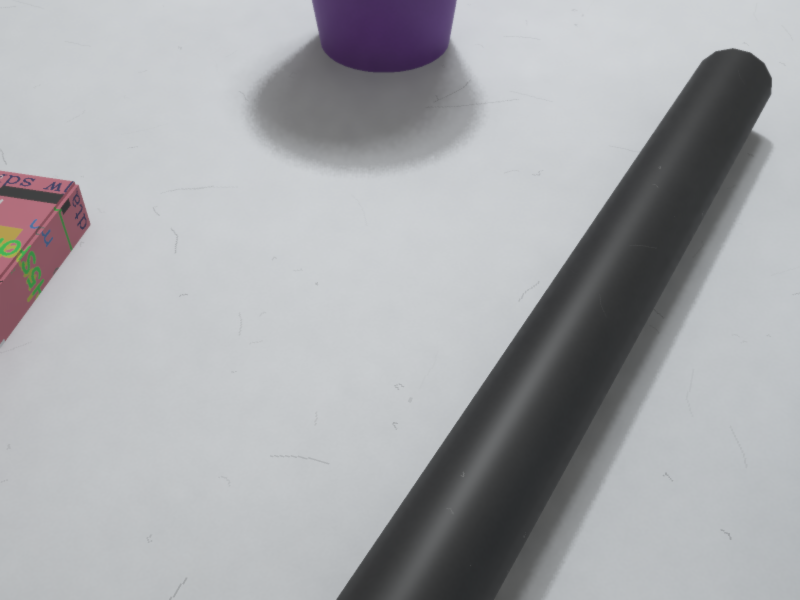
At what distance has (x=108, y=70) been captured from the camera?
13.26 inches

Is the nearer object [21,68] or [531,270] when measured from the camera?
[531,270]

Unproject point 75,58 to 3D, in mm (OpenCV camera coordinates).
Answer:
(-119, -89, 343)

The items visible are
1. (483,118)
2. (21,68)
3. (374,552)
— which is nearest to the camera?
(374,552)

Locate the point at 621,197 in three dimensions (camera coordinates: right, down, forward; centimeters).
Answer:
(5.8, -2.7, 24.5)

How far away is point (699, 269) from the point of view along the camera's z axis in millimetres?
259

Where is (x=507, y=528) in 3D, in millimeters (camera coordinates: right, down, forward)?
(20, 43, 177)

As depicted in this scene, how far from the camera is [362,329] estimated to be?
0.798 ft

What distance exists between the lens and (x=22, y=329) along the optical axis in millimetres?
244

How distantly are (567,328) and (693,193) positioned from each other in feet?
0.220

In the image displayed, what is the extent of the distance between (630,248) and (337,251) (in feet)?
0.273

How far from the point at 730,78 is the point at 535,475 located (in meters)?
0.160

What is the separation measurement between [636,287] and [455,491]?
2.95 inches

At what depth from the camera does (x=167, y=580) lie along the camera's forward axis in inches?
7.55

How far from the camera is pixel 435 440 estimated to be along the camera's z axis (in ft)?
0.713

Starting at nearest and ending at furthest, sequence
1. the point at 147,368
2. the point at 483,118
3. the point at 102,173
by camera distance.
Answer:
1. the point at 147,368
2. the point at 102,173
3. the point at 483,118

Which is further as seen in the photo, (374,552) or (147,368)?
(147,368)

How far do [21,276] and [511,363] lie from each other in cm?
13.1

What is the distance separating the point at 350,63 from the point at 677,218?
0.478 ft

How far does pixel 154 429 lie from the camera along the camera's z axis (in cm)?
22.0

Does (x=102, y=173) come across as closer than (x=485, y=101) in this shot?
Yes

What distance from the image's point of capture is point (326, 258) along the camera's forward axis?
0.863ft

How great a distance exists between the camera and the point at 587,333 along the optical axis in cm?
20.8
